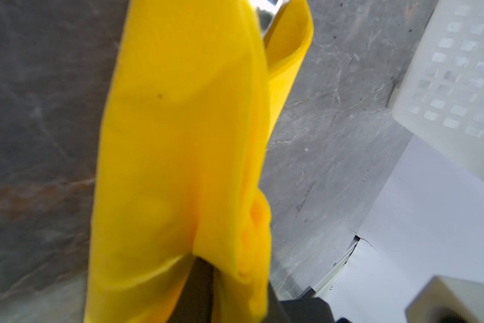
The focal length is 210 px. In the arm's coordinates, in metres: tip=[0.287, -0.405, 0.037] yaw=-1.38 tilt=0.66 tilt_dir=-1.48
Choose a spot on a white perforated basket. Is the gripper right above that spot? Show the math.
White perforated basket: pixel (457, 104)
Where the gripper would land: (197, 226)
Offset right in the picture ≈ 0.205 m
Offset up in the picture ≈ 0.030 m
Picture right, in the arm's axes = (cos(yaw), sin(yaw)) = (cos(-1.38), sin(-1.38)) = (0.190, -0.982)
Picture up, in the arm's axes = (-sin(yaw), cos(yaw)) = (0.982, 0.190)
Move = offset right × picture right + offset up × picture up = 0.205 × (0.190, -0.982) + 0.030 × (0.982, 0.190) = (0.068, -0.196) m
Goal = tip + move = (0.287, -0.405) + (0.068, -0.196) = (0.355, -0.601) m
Length of the move = √(0.068² + (-0.196)²) = 0.207 m
Lined up (within 0.02 m)? 0.207 ≥ 0.02, so no
